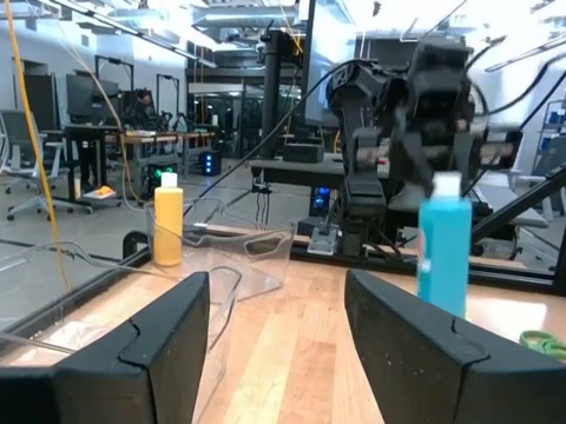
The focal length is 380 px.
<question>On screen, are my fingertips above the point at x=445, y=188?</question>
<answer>No.</answer>
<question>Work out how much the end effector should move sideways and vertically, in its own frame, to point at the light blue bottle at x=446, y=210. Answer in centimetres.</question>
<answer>Move 19.5 cm to the right and 6.8 cm down.</answer>
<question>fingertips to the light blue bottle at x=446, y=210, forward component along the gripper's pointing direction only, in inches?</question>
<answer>Still 10.3 in.</answer>
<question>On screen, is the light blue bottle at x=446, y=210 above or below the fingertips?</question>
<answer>The light blue bottle at x=446, y=210 appears above the fingertips in the frame.</answer>
